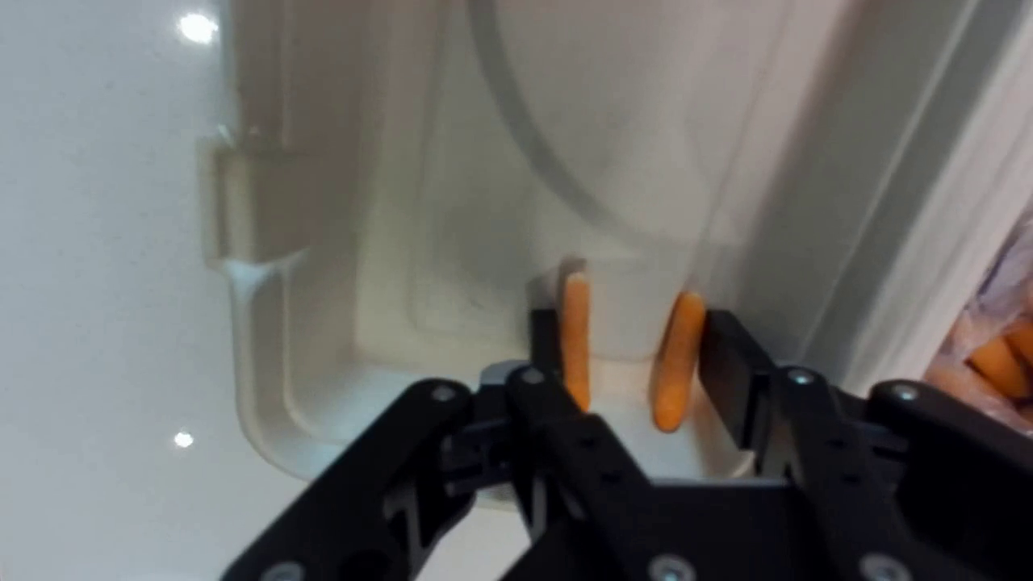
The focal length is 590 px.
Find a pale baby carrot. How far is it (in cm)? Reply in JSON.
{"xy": [679, 349], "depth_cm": 16.2}
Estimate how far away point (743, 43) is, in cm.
13.1
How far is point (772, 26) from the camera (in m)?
0.130
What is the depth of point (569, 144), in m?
0.140
